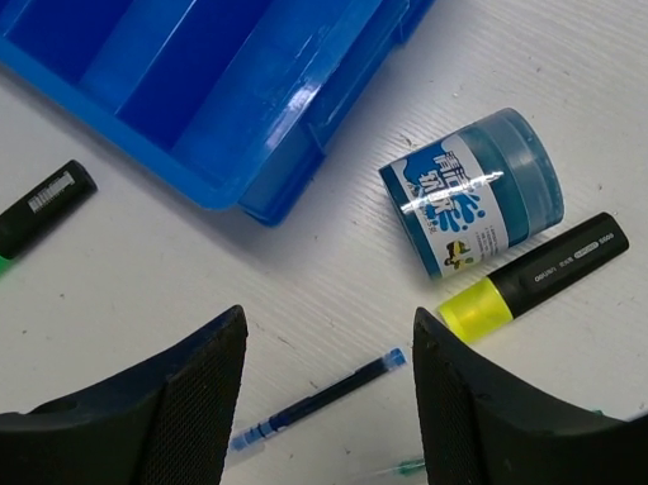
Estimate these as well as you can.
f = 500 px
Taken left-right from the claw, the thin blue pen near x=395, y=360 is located 3 cm right.
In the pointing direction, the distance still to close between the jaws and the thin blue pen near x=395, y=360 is 5 cm.
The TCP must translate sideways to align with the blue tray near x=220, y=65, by 7 cm left.
